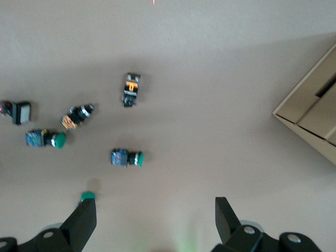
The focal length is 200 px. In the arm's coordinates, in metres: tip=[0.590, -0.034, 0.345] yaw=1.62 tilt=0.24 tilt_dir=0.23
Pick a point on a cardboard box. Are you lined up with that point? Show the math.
Cardboard box: pixel (315, 120)
Going straight down, the gripper lands at: (156, 101)
Offset right in the picture ~ 0.316 m
Offset up in the picture ~ -0.018 m
Picture right, in the arm's axes = (cos(yaw), sin(yaw)) = (cos(1.62), sin(1.62)) = (-0.049, 0.999)
Picture up, in the arm's axes = (-sin(yaw), cos(yaw)) = (-0.999, -0.049)
Move = offset right * picture right + offset up * picture up = 0.316 * (-0.049, 0.999) + (-0.018) * (-0.999, -0.049) = (0.002, 0.317) m
Goal = tip + move = (0.590, -0.034) + (0.002, 0.317) = (0.592, 0.283) m
Length of the move = sqrt(0.002**2 + 0.317**2) = 0.317 m
Lined up (within 0.02 m)? 0.317 >= 0.02, so no
